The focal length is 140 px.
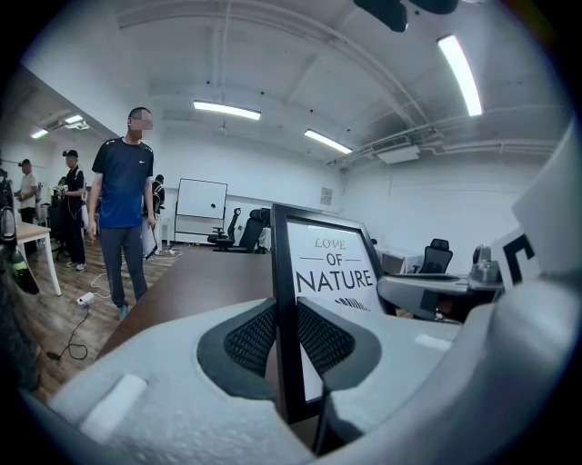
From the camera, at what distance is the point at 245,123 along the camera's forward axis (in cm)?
276.9

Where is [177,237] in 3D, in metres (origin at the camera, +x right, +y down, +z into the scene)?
(-2.804, 0.190, 3.013)

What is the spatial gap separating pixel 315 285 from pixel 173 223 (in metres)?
4.04

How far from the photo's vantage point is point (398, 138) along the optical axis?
2031 millimetres

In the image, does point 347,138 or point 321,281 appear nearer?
point 321,281

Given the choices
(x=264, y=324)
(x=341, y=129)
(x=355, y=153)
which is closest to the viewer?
(x=264, y=324)

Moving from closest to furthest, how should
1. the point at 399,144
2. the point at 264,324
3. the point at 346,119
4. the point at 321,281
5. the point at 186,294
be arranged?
the point at 264,324, the point at 321,281, the point at 186,294, the point at 399,144, the point at 346,119

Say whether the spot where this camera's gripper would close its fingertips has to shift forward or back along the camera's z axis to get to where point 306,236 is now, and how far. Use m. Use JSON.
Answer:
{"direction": "forward", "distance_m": 0.036}

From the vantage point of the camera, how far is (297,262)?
0.432 feet

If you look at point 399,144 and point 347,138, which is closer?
point 399,144

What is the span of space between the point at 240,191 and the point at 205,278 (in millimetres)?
3243

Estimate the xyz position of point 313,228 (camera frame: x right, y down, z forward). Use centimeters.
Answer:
(3.0, -0.2, 15.4)

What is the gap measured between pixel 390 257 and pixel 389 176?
7.019ft

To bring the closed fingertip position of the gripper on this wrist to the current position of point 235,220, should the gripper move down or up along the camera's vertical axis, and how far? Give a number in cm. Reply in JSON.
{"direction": "up", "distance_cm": 27.2}

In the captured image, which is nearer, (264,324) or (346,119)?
(264,324)

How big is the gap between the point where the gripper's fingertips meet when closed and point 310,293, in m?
0.02

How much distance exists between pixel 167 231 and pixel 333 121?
482.1 centimetres

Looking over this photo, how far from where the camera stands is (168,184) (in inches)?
107.31

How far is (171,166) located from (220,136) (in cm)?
148.2

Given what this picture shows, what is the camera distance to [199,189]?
9.823 feet

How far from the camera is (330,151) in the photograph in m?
3.67

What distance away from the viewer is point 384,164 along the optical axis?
319.1cm

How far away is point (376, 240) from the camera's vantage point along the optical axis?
3268mm

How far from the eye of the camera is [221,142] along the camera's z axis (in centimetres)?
304.1

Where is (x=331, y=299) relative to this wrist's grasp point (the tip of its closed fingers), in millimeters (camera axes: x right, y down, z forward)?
(37, 16, 15)

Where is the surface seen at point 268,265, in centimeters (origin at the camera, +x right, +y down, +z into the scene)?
(-11.8, 23.8, 89.7)

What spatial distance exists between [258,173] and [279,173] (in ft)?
1.99
